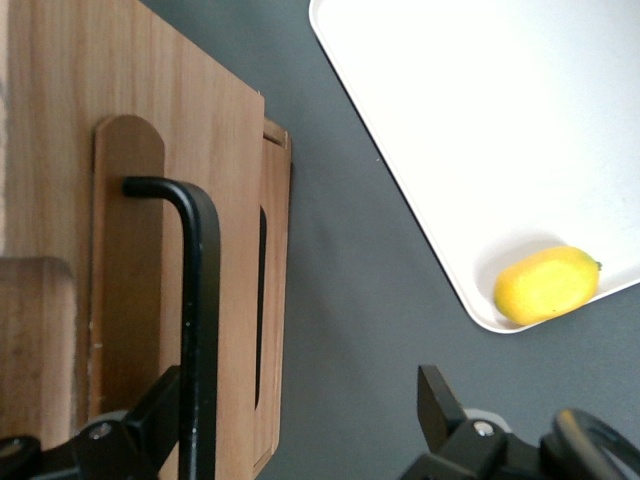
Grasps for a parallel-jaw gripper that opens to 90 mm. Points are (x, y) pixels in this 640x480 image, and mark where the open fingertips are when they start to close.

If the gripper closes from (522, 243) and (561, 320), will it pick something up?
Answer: Yes

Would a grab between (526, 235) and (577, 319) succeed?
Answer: Yes

